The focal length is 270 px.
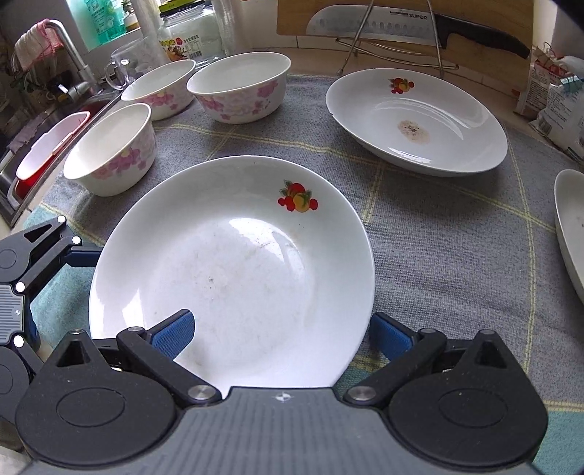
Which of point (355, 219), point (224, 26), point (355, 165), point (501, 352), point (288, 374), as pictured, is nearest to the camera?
point (501, 352)

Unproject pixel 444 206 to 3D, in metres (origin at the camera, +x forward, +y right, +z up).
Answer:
(0.186, 0.127, 0.033)

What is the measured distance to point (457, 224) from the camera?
0.177m

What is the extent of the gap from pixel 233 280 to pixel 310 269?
0.161ft

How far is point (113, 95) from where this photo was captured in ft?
1.467

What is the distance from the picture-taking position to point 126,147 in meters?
0.193

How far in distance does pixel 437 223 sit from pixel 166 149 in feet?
0.895

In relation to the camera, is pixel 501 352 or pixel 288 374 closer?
pixel 501 352

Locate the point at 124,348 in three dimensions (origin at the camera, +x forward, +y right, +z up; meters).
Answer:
(0.073, -0.051, -0.032)

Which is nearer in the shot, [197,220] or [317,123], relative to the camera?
[197,220]

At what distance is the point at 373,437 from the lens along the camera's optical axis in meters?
0.041

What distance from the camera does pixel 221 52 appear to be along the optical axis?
0.396 metres

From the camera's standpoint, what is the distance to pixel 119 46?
0.483 metres

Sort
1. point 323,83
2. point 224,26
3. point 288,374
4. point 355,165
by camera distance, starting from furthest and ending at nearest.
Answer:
point 224,26, point 323,83, point 355,165, point 288,374

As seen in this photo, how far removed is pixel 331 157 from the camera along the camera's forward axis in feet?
0.735

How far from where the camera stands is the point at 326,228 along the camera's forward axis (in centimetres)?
16.7

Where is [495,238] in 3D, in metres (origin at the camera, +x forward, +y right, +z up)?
(0.166, 0.167, 0.009)

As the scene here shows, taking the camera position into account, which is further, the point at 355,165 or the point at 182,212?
the point at 355,165

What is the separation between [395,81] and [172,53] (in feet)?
1.245

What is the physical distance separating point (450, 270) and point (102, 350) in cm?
19.6

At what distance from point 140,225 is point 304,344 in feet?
0.469

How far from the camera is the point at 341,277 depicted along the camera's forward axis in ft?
0.483

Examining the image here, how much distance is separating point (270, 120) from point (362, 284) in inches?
8.34
